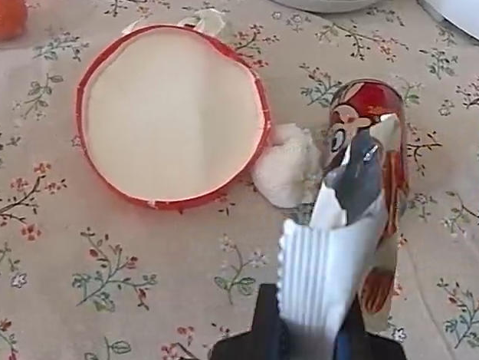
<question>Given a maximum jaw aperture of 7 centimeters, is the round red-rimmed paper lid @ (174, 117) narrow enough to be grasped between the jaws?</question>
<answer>nope</answer>
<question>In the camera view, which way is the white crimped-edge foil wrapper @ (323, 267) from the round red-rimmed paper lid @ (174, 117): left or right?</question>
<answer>right</answer>
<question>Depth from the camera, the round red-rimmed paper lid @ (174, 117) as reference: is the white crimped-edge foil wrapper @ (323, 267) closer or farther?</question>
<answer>closer</answer>
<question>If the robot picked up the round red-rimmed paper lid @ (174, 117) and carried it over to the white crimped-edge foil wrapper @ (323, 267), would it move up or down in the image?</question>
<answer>down</answer>
